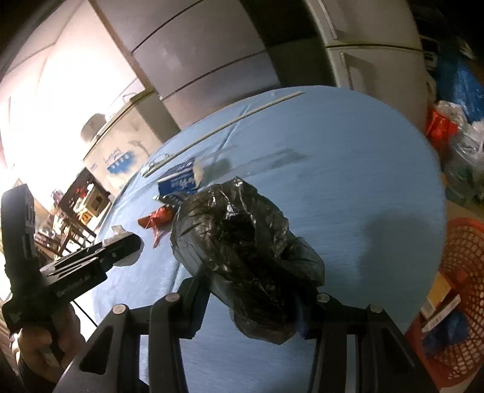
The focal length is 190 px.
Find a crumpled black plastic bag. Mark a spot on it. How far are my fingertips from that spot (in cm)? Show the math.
Where the fingertips would meet: at (245, 261), depth ~ 12.9 cm
Crumpled black plastic bag: at (245, 254), depth ~ 8.8 cm
Ahead = object depth - fingertip depth = 8.8 - 12.9 = -4.1 cm
Right of the fingertips ~ -0.1 cm
Down from the fingertips ~ -1.6 cm
Distance = sqrt(ahead**2 + right**2 + down**2) = sqrt((-4.1)**2 + (-0.1)**2 + (-1.6)**2) = 4.4 cm
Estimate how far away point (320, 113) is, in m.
0.321
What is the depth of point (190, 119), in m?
0.809
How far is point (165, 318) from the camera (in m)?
0.061
